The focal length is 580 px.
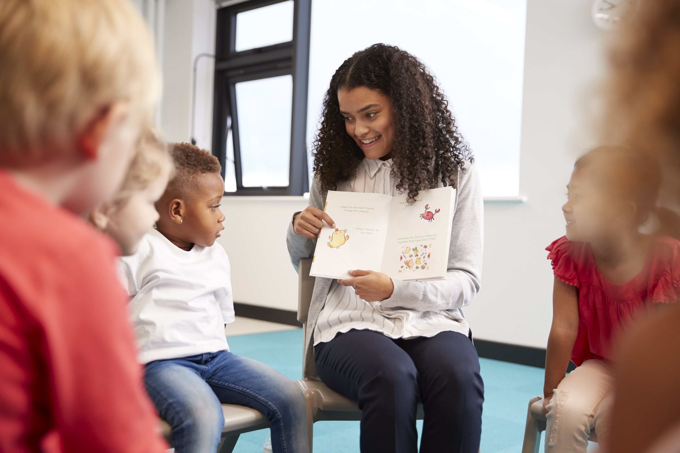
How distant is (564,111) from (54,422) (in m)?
3.32

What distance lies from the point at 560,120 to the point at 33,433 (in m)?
3.33

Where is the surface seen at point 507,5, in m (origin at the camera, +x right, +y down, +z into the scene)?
(1.07, -1.41, 3.72)

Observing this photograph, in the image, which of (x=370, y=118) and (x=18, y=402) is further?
(x=370, y=118)

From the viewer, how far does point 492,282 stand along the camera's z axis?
142 inches

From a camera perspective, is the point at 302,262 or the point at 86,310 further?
the point at 302,262

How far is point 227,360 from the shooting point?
55.4 inches

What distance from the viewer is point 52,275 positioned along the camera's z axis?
18.4 inches

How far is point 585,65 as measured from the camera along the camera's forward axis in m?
3.25

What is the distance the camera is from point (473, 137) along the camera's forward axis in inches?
153

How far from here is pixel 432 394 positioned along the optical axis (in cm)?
129

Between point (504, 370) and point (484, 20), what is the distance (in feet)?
7.33

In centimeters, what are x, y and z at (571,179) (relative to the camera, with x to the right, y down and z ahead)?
(62, -13, 155)

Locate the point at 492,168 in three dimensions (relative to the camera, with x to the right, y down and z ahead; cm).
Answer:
(100, -38, 379)

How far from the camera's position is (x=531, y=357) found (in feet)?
11.3

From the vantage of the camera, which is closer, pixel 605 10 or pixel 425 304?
pixel 425 304

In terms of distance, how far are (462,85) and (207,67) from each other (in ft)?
8.99

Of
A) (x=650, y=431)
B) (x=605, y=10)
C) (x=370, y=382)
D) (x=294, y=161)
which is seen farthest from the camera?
(x=294, y=161)

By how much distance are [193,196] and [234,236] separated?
3769 mm

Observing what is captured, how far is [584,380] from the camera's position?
1366 millimetres

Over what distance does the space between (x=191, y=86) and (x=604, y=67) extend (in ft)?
17.7

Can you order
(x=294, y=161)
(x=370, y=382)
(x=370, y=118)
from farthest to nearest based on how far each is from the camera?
(x=294, y=161) > (x=370, y=118) > (x=370, y=382)

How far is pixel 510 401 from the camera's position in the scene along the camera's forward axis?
2789 millimetres
